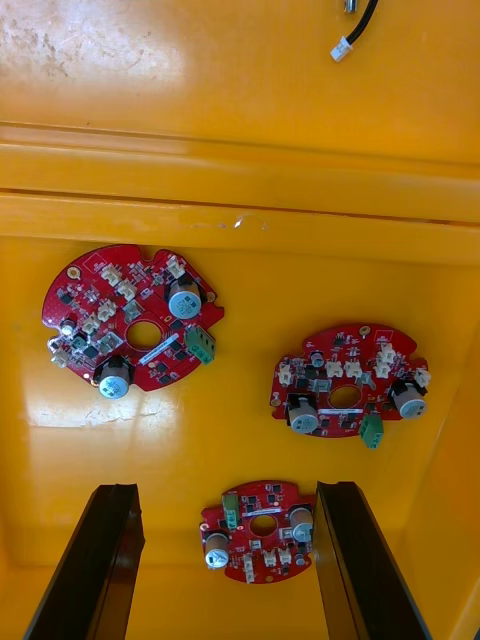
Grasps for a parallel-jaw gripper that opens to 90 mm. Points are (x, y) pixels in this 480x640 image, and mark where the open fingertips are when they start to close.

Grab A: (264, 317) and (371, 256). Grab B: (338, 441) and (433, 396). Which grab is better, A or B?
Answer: B

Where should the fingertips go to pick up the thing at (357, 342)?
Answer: [[292, 328], [429, 365]]

